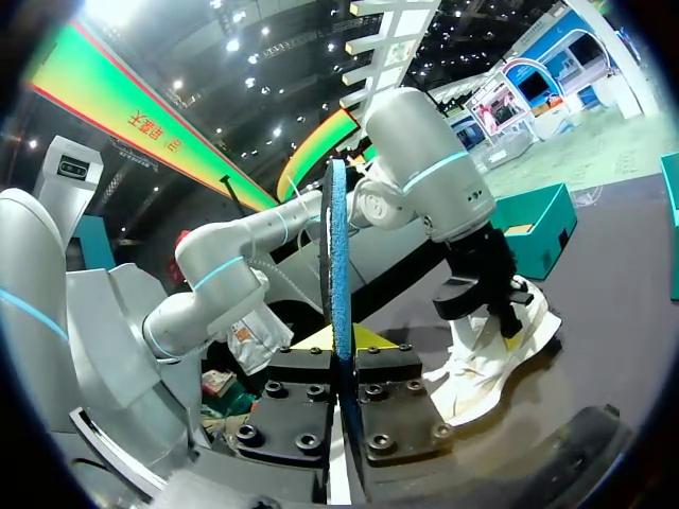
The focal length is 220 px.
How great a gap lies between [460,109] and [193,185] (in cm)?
917.4

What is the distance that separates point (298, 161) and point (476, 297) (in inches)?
264.82

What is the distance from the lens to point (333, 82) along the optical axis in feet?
17.545

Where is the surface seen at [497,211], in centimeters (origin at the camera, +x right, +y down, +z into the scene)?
(63.3, -13.7, 77.3)

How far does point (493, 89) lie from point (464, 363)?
25.814ft

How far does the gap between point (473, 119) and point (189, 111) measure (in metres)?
8.400

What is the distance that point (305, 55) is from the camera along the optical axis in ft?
13.795

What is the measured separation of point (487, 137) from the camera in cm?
552.9

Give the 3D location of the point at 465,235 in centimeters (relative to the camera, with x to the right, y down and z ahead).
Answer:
(13.6, -1.0, 22.8)

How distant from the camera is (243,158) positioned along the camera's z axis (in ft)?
19.907

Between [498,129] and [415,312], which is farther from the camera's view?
[498,129]

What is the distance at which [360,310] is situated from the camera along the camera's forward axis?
8.926 ft

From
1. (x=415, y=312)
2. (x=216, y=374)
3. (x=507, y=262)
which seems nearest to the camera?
(x=507, y=262)

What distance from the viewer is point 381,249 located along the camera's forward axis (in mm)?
2710

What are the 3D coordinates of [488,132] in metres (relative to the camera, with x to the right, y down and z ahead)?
(4.625, -3.619, 5.479)

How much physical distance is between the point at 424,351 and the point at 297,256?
2213mm

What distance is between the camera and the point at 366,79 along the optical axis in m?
5.643

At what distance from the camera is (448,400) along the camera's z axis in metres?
0.247

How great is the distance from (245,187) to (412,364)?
729.5 cm

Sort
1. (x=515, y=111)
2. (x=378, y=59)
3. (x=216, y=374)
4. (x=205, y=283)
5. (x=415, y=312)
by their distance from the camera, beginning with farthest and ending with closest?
(x=378, y=59)
(x=515, y=111)
(x=216, y=374)
(x=415, y=312)
(x=205, y=283)

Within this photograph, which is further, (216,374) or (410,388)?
(216,374)

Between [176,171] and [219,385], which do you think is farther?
[176,171]

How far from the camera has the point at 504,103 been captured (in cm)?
439.2
